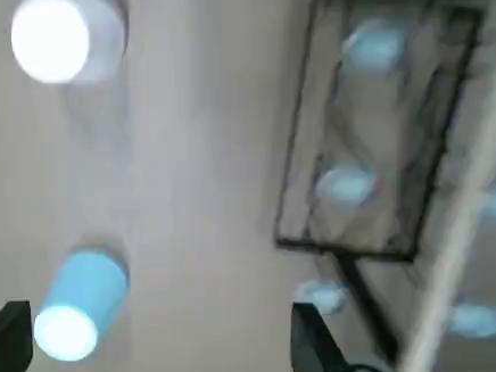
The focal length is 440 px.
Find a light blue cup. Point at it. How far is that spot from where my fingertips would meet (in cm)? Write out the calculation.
Where the fingertips would meet: pixel (164, 310), depth ≈ 15.6 cm
Light blue cup: pixel (88, 290), depth ≈ 40.6 cm
Forward = object depth - fingertip depth = 40.6 - 15.6 = 25.0 cm
Right of the fingertips ≈ -8.3 cm
Down from the fingertips ≈ 6.3 cm
Distance = √(forward² + right² + down²) = √(25.0² + (-8.3)² + 6.3²) = 27.1 cm
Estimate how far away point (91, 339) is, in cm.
38.6
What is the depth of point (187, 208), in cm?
42.8
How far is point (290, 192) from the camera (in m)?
0.41
